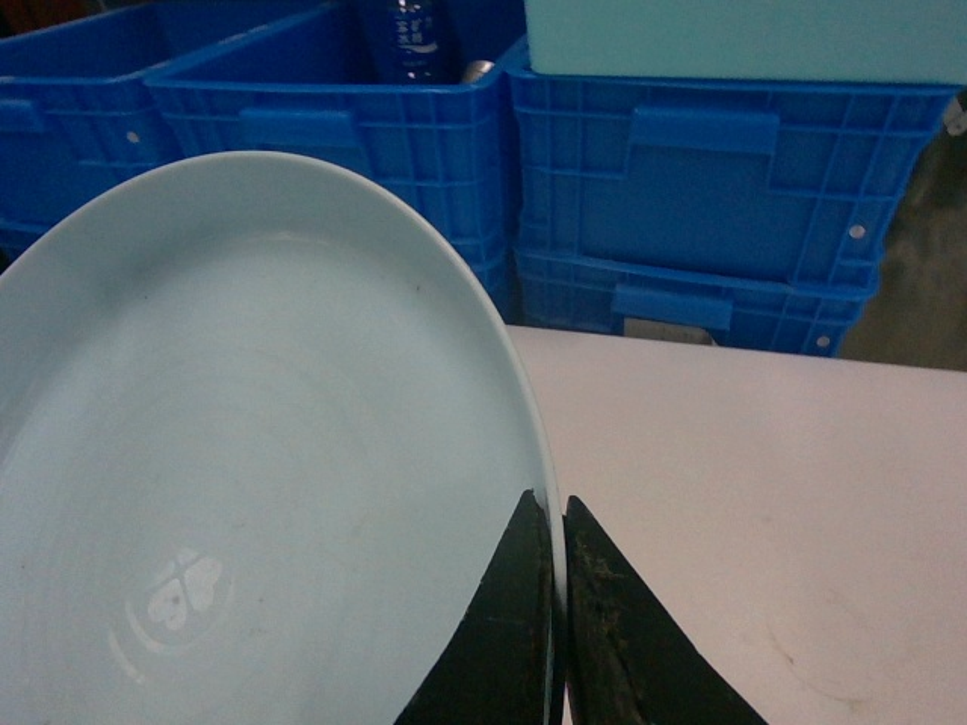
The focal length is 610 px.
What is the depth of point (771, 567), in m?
0.367
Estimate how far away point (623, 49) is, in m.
0.426
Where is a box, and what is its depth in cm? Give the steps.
Pixel: (760, 180)
Endpoints: (521, 150), (904, 188)
Apparent span = sqrt((904 - 521)^2 + (188 - 150)^2) = 385 px
Physical span ≈ 29.1 cm
Depth = focal length * physical span / apparent span = 610 * 29.1 / 385 = 46.1 cm
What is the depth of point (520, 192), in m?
0.565
